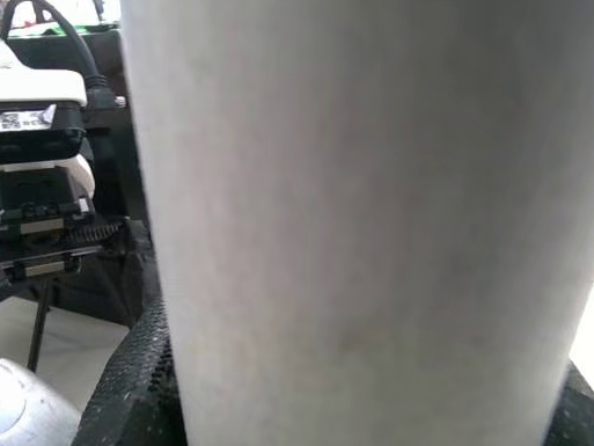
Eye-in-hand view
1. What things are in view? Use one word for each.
Cylinder, cable, device, sticker, mesh
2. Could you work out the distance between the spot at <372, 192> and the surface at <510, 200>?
Around 1.3 centimeters.
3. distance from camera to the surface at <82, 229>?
Around 22.3 centimeters.
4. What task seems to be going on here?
Handling a large grey cylinder
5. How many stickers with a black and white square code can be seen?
There is one sticker with a square code.
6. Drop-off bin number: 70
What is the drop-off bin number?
The drop-off bin number is 70.
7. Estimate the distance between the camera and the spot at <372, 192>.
Around 4.6 centimeters.
